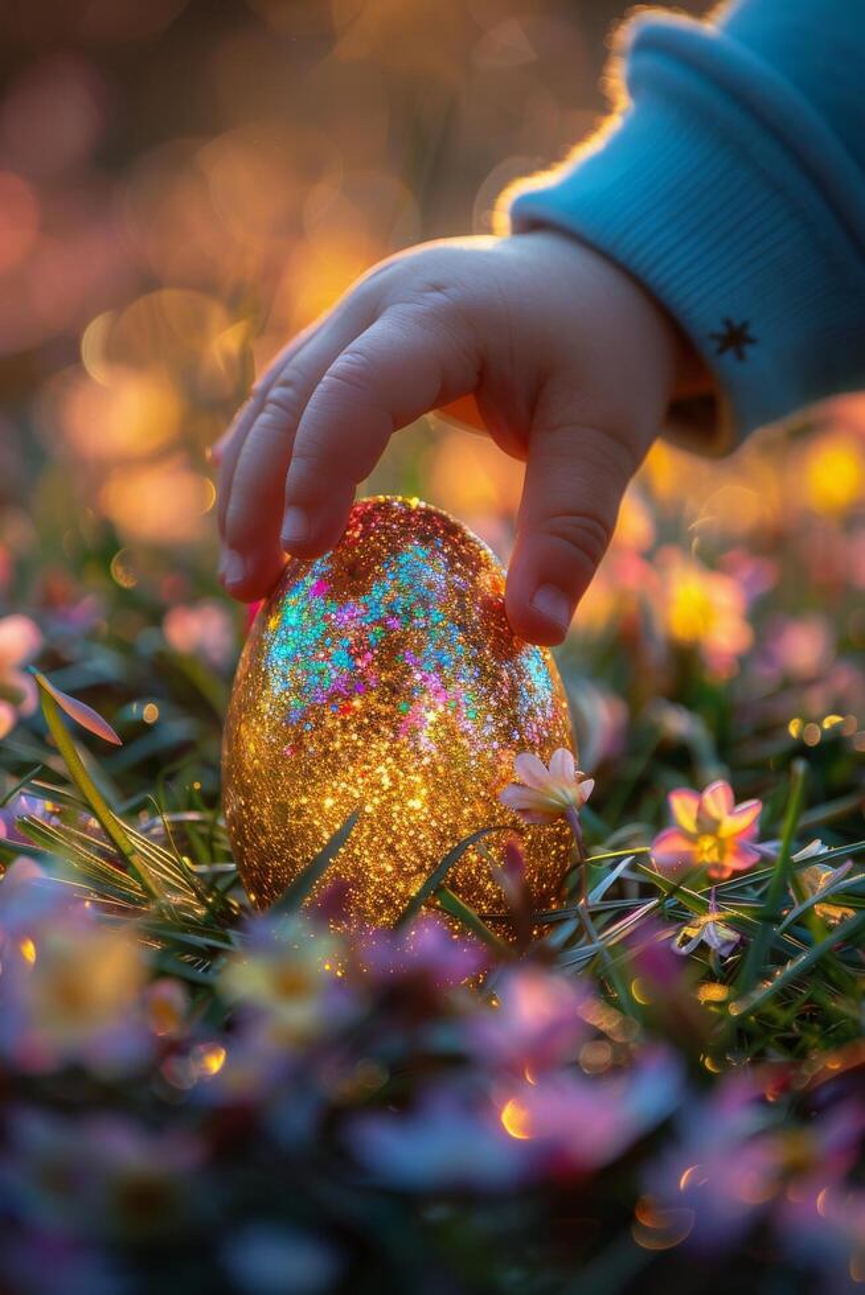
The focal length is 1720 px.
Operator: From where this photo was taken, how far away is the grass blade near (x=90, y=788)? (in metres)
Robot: The grass blade near (x=90, y=788) sits about 0.278 metres away.
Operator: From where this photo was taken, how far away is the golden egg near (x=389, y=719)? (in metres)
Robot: The golden egg near (x=389, y=719) sits about 0.284 metres away.
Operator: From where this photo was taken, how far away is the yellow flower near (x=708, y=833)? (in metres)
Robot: The yellow flower near (x=708, y=833) sits about 0.281 metres away.
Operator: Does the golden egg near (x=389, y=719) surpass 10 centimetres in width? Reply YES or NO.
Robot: NO
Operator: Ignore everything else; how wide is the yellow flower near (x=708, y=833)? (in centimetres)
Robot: 1.9 centimetres
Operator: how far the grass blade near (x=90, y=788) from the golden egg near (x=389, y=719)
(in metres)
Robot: Somewhere around 0.050 metres.
